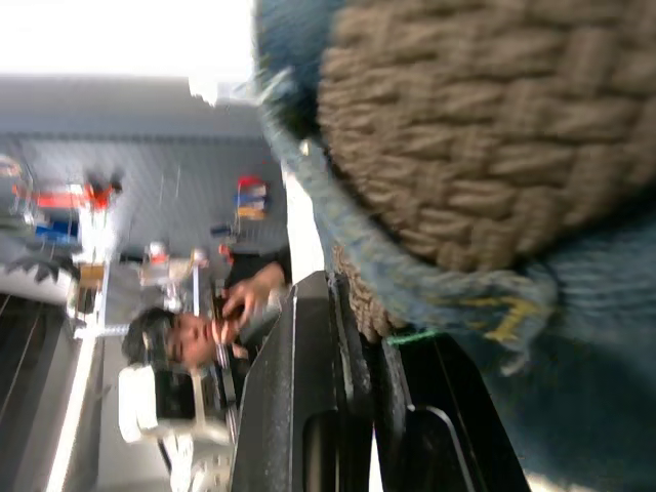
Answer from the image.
<question>How far into the scene is point (344, 384), counting from the camera? Report lengths in metres.</question>
<answer>0.061m.</answer>
<question>I need to know which of point (466, 356) and point (135, 34) is farther from the camera.</question>
<answer>Point (135, 34).</answer>
<question>How far away from the viewer does point (310, 150) sit? Report lengths in metres.</question>
<answer>0.069m.</answer>
<question>Camera distance of point (130, 160)? Report lengths in metres.</question>
<answer>1.011m.</answer>
<question>How far is point (151, 114) from where the picture was taken? Report lengths in metres.</question>
<answer>0.875m.</answer>
